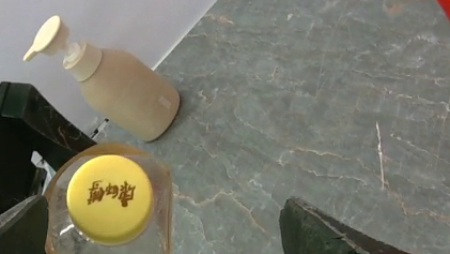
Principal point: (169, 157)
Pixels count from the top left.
[request] In the camera frame (x right, y down, z forward), what are the coordinates of the beige pump bottle if the origin is placed at the point where the gripper's fingertips meet? Use centimeters.
[reply] (-6.1, -10.6, 36.7)
